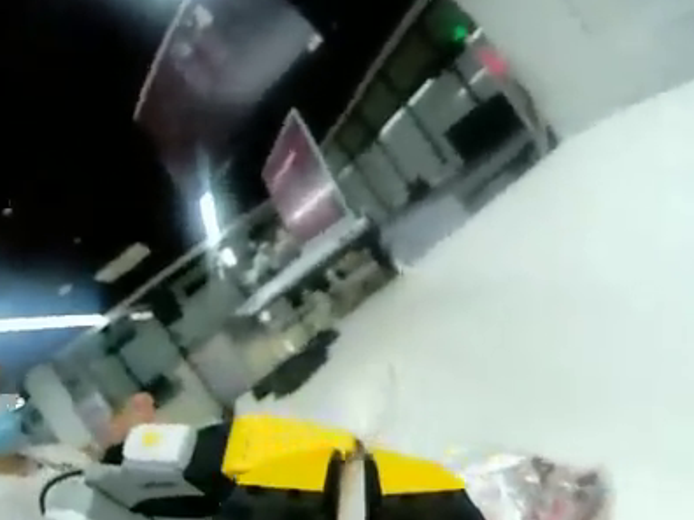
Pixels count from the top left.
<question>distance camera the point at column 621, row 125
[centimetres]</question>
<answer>69</answer>
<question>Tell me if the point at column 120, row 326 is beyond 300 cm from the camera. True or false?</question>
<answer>True</answer>
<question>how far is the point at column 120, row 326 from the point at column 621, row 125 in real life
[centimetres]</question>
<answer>509</answer>
